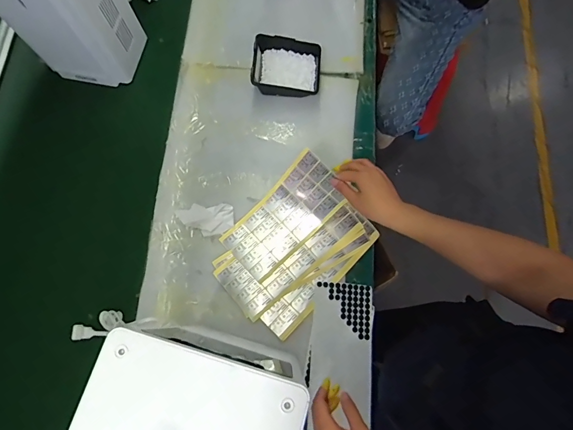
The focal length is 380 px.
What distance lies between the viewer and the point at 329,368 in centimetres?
66.2

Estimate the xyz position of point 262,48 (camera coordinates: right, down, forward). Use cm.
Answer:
(-5.0, -35.4, 79.9)

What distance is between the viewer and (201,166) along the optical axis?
76.4 cm

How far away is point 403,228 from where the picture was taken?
56.7 cm

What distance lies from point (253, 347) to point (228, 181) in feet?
1.064

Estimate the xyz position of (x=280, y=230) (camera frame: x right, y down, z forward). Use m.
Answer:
(-0.012, 0.030, 0.728)

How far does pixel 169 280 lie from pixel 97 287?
0.314m

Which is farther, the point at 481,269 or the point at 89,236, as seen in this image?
the point at 89,236

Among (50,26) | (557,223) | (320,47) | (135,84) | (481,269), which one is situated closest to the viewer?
(481,269)

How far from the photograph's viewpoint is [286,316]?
2.260 feet

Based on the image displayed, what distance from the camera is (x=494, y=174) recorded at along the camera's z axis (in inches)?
62.59

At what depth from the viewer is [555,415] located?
264 millimetres

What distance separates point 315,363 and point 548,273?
0.395 meters

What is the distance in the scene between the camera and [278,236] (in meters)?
0.726

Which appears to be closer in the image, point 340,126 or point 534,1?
point 340,126

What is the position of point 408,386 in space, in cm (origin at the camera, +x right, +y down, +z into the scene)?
(15.6, 21.9, 48.1)

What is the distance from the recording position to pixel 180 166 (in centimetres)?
75.7

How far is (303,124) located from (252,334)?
441 millimetres

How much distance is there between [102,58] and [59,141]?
23.5cm

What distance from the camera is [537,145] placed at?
1.568 metres

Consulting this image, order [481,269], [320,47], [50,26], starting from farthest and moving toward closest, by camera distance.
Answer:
[320,47]
[50,26]
[481,269]

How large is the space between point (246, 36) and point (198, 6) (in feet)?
0.423
